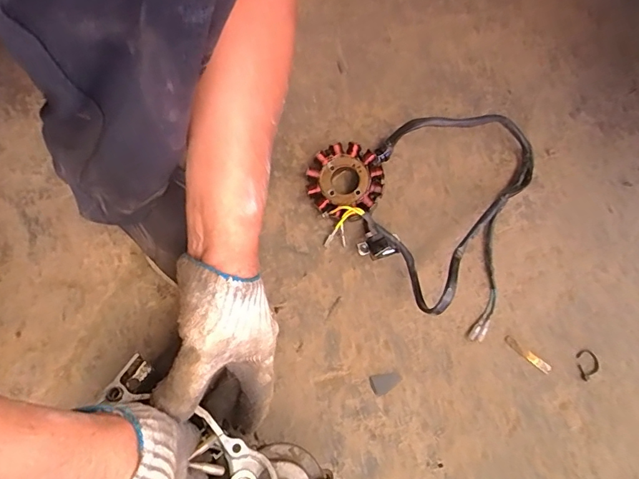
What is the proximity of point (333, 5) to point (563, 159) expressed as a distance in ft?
1.221

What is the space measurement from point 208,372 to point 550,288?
374mm

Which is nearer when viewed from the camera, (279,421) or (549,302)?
(279,421)

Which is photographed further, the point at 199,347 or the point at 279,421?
the point at 279,421

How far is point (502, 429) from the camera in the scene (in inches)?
17.19

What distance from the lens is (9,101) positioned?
556 mm

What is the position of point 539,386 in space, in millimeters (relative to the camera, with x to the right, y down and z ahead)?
(224, 149, 454)

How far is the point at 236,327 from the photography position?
1.115 feet

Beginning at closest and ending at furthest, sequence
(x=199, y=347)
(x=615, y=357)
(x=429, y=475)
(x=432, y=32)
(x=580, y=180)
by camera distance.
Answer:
(x=199, y=347)
(x=429, y=475)
(x=615, y=357)
(x=580, y=180)
(x=432, y=32)

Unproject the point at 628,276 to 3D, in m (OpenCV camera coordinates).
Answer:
(0.349, 0.042, 0.501)

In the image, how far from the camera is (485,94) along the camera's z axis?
0.579m

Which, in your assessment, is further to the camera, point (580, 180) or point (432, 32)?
point (432, 32)

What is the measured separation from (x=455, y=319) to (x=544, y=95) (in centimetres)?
32.9

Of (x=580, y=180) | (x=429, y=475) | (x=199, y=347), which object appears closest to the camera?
(x=199, y=347)

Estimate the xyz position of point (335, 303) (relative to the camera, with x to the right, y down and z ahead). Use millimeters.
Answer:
(17, 68, 474)

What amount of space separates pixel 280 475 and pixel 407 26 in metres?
0.567

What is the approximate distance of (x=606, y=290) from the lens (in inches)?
19.48

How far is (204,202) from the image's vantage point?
341mm

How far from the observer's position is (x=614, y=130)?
56.6cm

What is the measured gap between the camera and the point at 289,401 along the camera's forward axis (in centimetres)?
43.7

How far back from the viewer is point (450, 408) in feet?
1.449

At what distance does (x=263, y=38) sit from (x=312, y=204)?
0.226m

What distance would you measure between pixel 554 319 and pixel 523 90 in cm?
30.5
